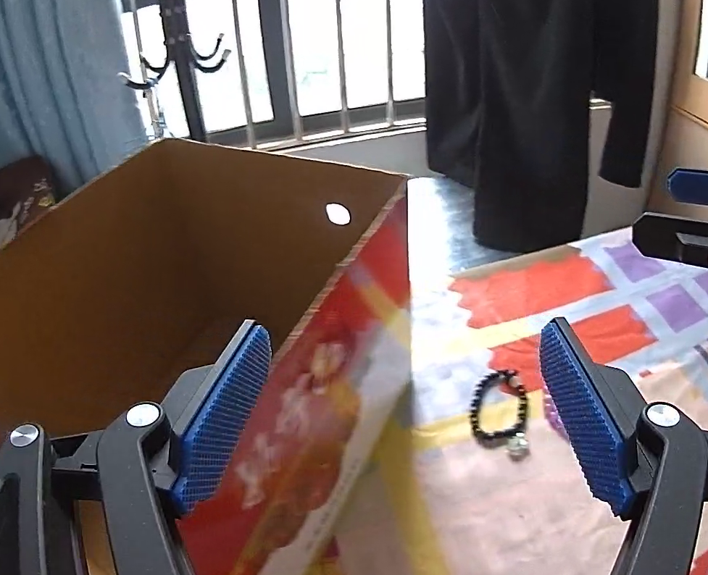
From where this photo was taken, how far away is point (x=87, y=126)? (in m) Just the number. 0.789
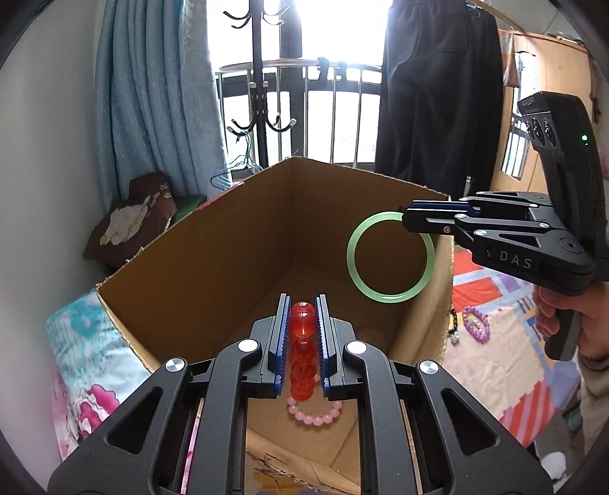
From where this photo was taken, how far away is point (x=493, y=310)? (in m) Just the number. 0.344
